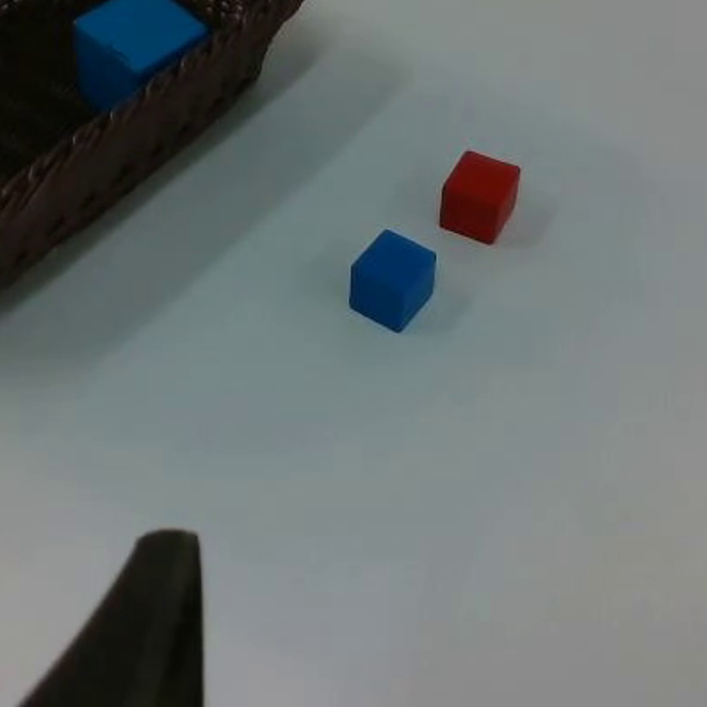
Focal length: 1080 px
Point to the basket, then give the depth in metres. (61, 207), 0.50 m
Estimate the red block's real width, not how big it looks in the image. Answer in a sentence. A gripper closing on the red block needs an opening of about 0.04 m.
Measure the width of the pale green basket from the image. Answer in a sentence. I can't answer that: there isn't a pale green basket in the photo.
What's the grasp width for the cube located at (136, 40)? Answer in a sentence. Side to side, the width of the cube located at (136, 40) is about 0.07 m.
